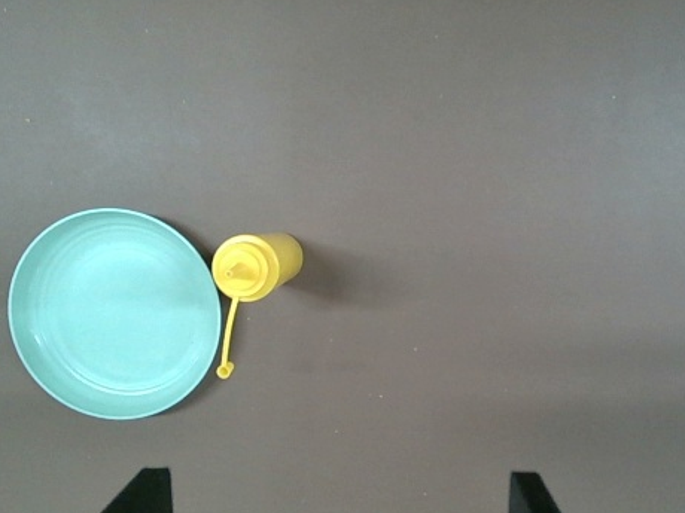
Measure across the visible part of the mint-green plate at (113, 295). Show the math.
True size ≈ 19.7 cm
Edge pixels: (115, 210), (115, 418)
Size in pixels = 418 - 210 = 208 px
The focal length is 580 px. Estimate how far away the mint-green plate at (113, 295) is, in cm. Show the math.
Depth = focal length × true size / size in pixels = 580 × 19.7 / 208 = 54.9 cm
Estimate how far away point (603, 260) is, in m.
0.54
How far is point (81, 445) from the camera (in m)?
0.57
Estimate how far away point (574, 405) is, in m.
0.56
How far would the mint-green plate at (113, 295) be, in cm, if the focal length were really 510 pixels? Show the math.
Depth = focal length × true size / size in pixels = 510 × 19.7 / 208 = 48.3 cm
